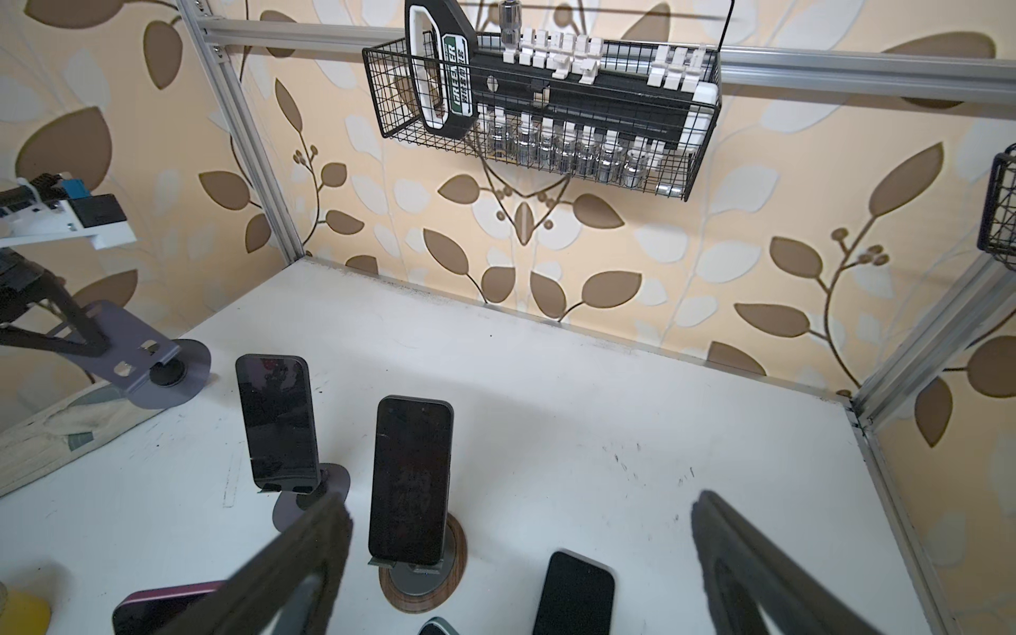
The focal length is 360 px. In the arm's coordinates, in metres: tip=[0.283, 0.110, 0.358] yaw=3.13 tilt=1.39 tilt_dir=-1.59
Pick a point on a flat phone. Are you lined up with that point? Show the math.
Flat phone: pixel (574, 597)
Going straight down, the gripper lands: below the image
Gap right in the image: about 0.067 m
Gap up in the image: about 0.078 m
Image right, in the arm's axes = (cos(yaw), sin(yaw)) = (cos(3.13), sin(3.13)) = (-1.000, 0.012)
Image up, in the arm's axes = (-sin(yaw), cos(yaw)) = (-0.012, -1.000)
Move = gap right * image right + gap up * image up = 0.067 * (-1.000, 0.012) + 0.078 * (-0.012, -1.000) = (-0.068, -0.077) m
New position = tip + move = (0.283, 0.110) + (-0.068, -0.077) = (0.215, 0.033) m
Distance to move = sqrt((-0.068)^2 + (-0.077)^2) = 0.103 m
Lined up (within 0.02 m)? 0.103 >= 0.02, so no
